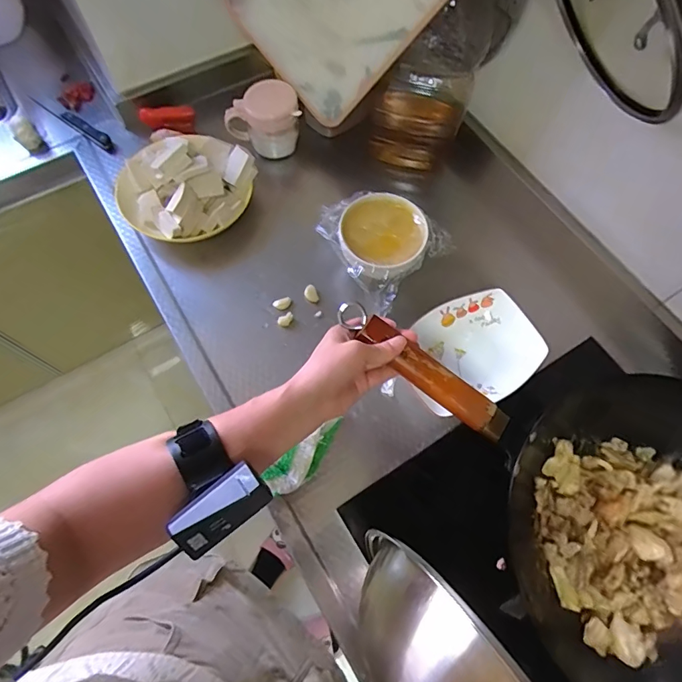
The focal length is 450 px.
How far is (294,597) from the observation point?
45.73 inches

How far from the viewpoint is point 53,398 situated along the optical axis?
1.406 m

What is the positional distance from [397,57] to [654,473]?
586mm

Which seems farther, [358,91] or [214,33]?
[214,33]

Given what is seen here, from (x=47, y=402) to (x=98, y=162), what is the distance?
97.2 cm

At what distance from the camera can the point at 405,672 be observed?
31.4 cm

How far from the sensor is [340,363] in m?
0.379

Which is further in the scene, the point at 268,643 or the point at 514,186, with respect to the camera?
the point at 514,186

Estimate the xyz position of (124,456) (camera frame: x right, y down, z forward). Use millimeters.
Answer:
(-160, 86, 333)

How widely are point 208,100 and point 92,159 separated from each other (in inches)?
8.84

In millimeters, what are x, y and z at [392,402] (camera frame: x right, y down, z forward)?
(70, 82, 602)

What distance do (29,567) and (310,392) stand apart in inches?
8.35

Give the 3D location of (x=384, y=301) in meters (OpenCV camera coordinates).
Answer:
(0.061, -0.056, 0.629)

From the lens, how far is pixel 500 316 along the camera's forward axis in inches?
24.77

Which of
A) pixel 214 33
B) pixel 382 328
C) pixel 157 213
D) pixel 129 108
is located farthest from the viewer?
pixel 214 33

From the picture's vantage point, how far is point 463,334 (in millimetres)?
632

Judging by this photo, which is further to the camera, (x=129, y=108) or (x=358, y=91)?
(x=129, y=108)

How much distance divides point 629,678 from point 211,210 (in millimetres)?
727

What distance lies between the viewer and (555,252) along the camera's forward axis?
769 mm

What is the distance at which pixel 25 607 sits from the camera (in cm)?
25.3

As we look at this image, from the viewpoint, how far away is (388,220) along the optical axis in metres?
0.638

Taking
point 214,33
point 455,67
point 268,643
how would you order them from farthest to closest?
point 214,33 → point 455,67 → point 268,643

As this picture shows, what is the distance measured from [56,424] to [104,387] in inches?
7.75
